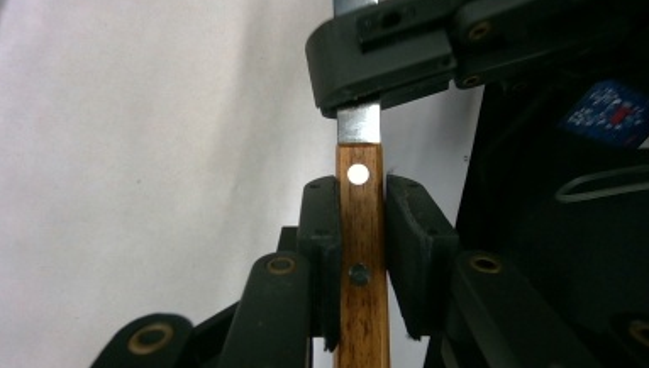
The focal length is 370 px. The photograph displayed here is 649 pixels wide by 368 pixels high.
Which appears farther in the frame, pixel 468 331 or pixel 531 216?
pixel 531 216

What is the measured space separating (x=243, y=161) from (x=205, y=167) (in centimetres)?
1.6

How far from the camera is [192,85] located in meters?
0.165

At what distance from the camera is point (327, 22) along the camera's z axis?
3.42 inches

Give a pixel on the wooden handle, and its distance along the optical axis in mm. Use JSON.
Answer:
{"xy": [361, 258], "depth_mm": 88}

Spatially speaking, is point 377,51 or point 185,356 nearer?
point 185,356

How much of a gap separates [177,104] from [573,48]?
0.149 metres

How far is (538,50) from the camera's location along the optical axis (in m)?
0.100

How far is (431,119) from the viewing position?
0.581 ft

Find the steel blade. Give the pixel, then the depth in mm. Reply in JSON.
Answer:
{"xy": [360, 124], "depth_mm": 91}

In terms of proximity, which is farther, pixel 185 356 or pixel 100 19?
pixel 100 19

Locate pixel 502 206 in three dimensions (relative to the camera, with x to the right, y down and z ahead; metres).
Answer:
(0.110, 0.014, 0.226)

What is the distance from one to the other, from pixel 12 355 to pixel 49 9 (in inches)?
5.69

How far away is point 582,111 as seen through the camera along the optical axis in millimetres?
219

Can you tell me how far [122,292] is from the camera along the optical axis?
15.4 cm

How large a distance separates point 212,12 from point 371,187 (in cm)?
12.9

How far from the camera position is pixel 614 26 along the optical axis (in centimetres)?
9.6

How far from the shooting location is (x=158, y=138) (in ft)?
0.529

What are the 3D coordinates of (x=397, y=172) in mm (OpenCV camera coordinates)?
(34, -6, 173)
